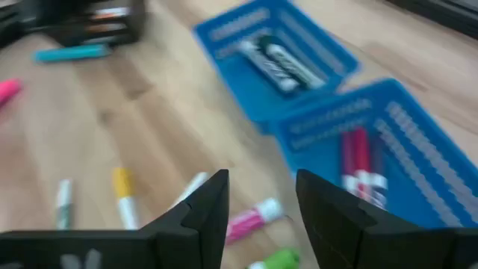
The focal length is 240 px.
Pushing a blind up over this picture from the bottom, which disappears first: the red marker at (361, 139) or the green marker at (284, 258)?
The green marker.
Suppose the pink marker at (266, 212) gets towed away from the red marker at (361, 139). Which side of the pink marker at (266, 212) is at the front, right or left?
Left.
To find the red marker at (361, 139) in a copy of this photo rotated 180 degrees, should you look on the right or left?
Left.
